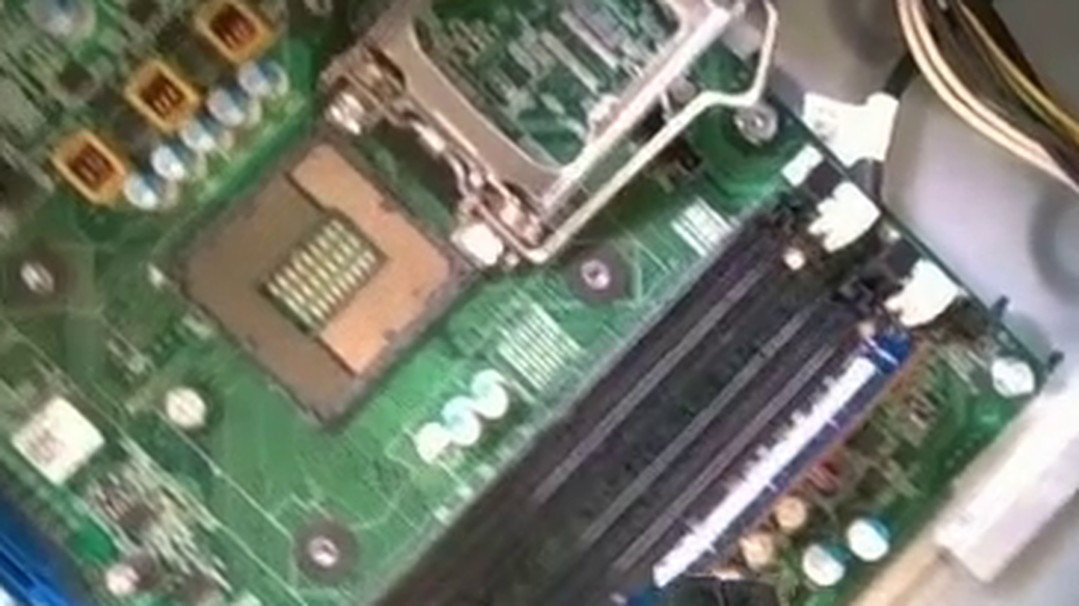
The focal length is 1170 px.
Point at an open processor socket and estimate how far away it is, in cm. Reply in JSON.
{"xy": [329, 258], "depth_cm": 22.4}
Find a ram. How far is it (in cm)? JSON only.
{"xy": [743, 474], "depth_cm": 22.3}
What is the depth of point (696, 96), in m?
0.216
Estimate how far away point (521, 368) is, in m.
0.228
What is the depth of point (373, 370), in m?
0.223
